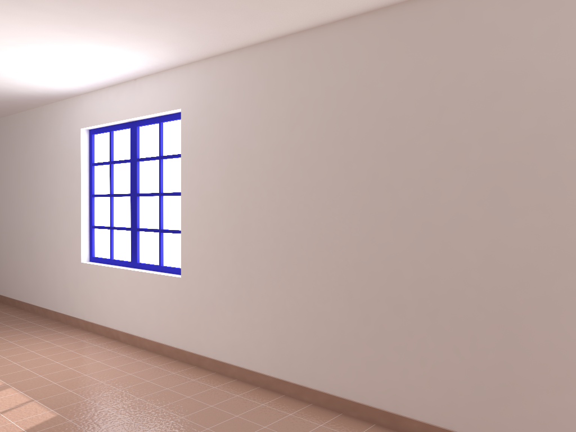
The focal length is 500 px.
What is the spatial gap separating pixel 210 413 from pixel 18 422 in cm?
115

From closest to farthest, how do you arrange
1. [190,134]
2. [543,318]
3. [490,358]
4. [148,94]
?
[543,318] < [490,358] < [190,134] < [148,94]

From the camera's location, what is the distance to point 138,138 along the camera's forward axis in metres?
4.82

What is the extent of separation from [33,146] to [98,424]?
4216 millimetres

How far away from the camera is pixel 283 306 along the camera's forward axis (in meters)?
3.50

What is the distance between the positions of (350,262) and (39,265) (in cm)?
447

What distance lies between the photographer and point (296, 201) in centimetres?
342

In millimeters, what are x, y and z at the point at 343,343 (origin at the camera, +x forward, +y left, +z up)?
(3177, -353, -815)

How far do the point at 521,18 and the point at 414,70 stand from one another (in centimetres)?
59

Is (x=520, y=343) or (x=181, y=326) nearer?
(x=520, y=343)

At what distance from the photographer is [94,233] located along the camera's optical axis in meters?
5.40

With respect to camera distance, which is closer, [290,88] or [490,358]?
[490,358]

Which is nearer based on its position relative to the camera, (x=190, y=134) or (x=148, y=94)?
(x=190, y=134)

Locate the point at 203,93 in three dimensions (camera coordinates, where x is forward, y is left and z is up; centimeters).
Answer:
(402, 68, 99)

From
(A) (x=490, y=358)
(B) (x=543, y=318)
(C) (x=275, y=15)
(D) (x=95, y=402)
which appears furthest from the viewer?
(D) (x=95, y=402)

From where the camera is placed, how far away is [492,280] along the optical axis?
101 inches

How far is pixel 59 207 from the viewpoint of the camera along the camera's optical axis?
566 centimetres

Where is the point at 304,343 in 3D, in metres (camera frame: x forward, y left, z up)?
(3.39, -0.11, -0.86)

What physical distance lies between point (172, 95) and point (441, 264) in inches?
108

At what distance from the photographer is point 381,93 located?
2.98 meters

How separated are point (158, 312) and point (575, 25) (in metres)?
3.72

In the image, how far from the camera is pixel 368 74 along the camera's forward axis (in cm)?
304

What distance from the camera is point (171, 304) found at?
14.2ft
